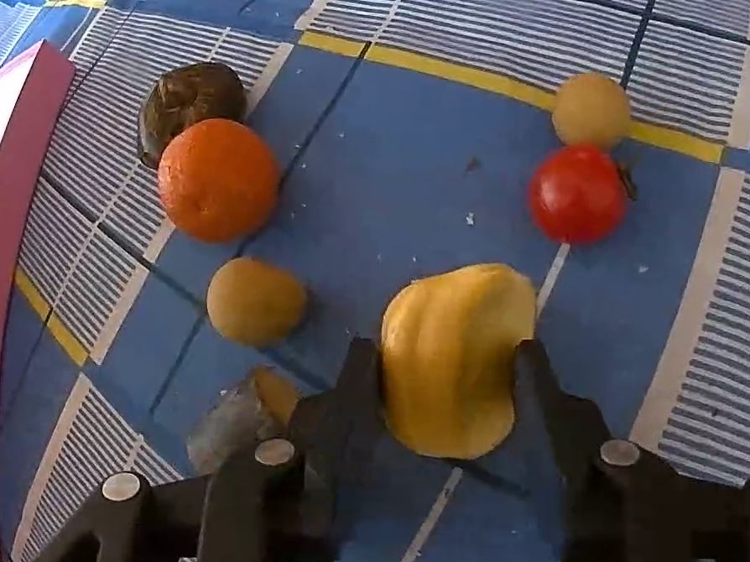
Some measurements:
Sorting the image centre and the pale round fruit at (x=589, y=101) by x ascending, which comes first, the centre or the object?
(1) the object
(2) the centre
(2) the centre
Which side of centre would the pale round fruit at (x=589, y=101) appear on in a copy of this photo wrongly mirrored left-to-right once, left or right?
(1) left
(2) right
(1) left
